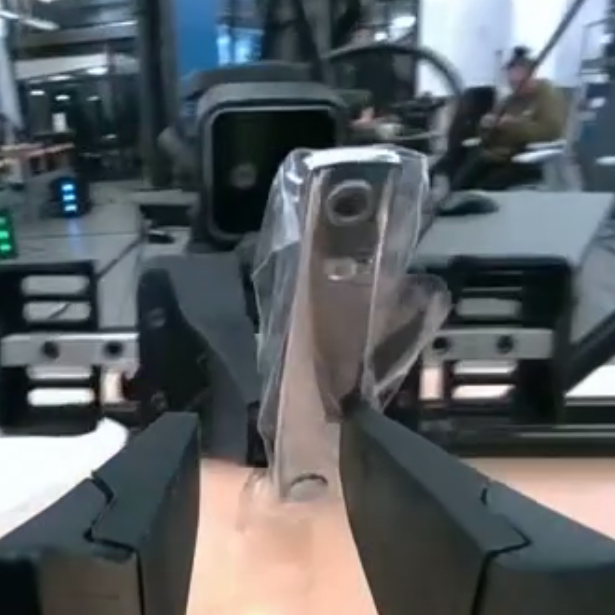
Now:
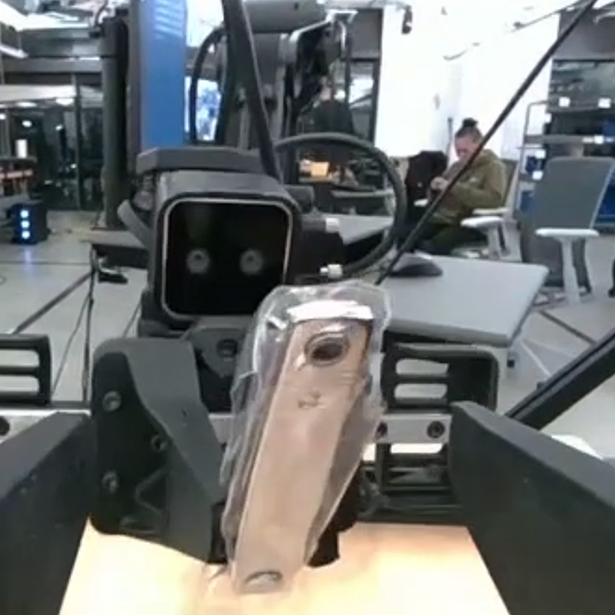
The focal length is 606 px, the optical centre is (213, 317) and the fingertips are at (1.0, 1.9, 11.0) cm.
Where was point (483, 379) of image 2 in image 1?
[559, 287]
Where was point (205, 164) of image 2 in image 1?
[247, 77]
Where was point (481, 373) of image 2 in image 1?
[556, 282]
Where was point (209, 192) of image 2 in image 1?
[251, 100]
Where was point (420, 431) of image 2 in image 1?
[487, 346]
